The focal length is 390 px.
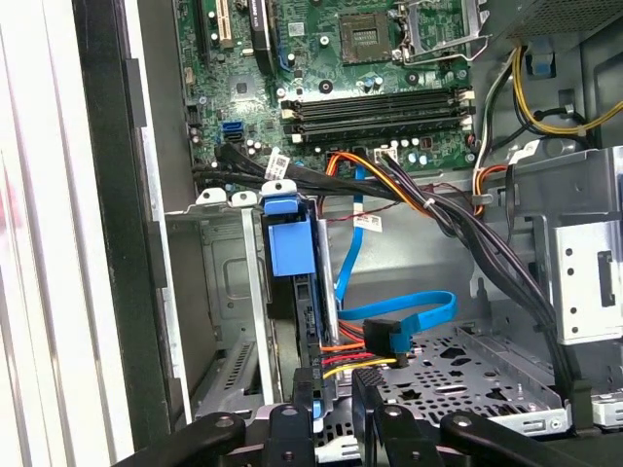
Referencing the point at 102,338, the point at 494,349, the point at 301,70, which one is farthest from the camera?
the point at 102,338

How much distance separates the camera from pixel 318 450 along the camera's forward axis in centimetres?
18.8

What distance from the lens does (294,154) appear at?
1.088ft

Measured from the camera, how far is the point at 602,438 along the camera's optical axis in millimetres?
191

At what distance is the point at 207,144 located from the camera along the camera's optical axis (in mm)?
329

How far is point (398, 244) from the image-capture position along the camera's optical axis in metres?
0.357

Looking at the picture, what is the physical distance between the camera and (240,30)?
0.324 metres

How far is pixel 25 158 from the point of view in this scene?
1.138 feet

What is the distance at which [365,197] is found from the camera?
296mm

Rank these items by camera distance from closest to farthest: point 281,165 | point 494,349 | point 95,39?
point 95,39
point 281,165
point 494,349

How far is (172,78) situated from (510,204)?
26.8 cm

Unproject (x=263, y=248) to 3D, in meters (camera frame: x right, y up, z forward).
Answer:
(-0.024, -0.006, 0.202)

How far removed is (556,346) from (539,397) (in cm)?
3.1

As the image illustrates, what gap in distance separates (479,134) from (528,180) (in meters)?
0.090

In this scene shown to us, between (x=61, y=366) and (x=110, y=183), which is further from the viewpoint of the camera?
(x=61, y=366)

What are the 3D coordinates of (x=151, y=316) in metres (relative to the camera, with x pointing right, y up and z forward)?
(-0.073, -0.037, 0.179)

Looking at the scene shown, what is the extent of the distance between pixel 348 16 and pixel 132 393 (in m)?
0.323

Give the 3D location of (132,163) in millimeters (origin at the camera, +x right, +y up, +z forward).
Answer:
(-80, 34, 175)

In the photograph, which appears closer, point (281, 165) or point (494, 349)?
point (281, 165)

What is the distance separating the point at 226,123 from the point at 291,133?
5.7 cm

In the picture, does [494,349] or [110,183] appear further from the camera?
[494,349]

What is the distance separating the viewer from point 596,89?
333 mm

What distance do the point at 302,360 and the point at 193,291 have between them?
0.128 m
